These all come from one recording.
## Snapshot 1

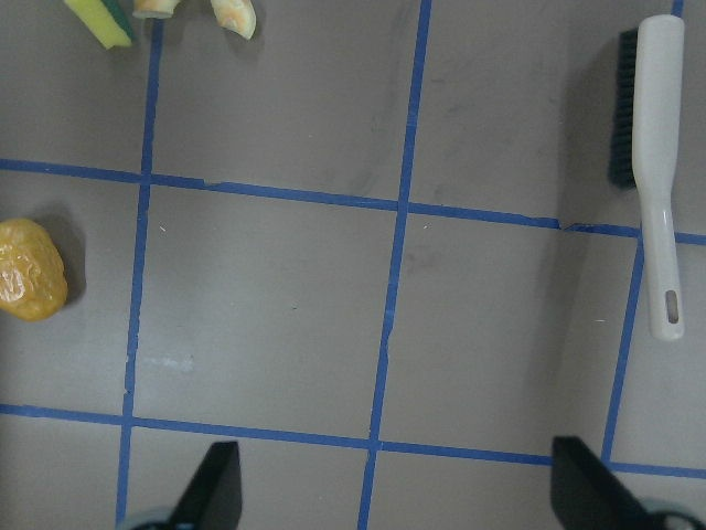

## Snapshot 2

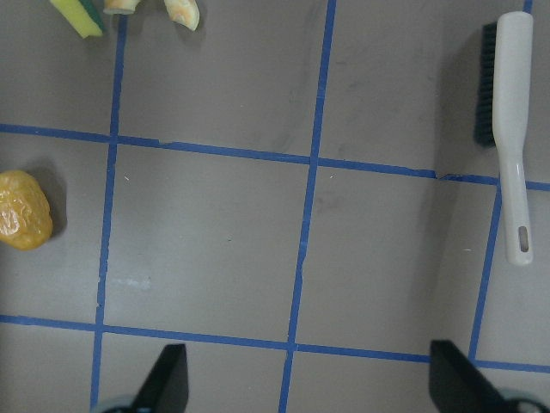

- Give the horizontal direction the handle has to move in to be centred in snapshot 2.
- Left.
